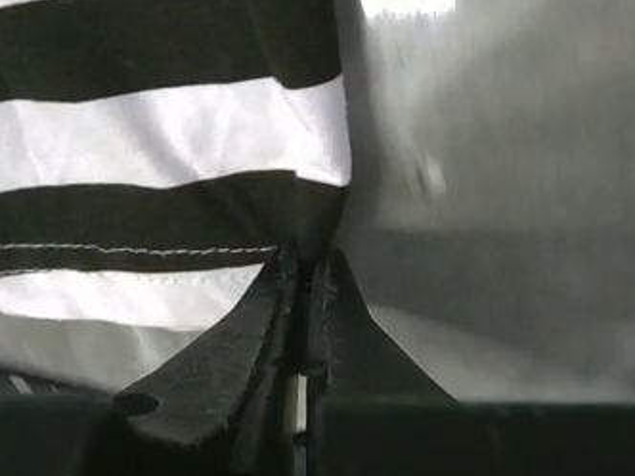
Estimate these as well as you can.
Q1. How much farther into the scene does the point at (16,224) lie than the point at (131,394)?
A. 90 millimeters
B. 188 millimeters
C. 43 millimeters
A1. A. 90 millimeters

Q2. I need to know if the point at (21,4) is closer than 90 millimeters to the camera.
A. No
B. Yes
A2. A. No

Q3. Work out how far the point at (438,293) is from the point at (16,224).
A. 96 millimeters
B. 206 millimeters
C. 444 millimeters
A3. A. 96 millimeters

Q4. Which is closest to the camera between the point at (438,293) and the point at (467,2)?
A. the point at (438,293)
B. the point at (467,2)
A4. B. the point at (467,2)

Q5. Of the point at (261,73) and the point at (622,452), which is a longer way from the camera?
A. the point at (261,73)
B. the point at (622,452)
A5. A. the point at (261,73)

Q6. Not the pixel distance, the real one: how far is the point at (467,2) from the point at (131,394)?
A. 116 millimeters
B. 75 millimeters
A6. B. 75 millimeters

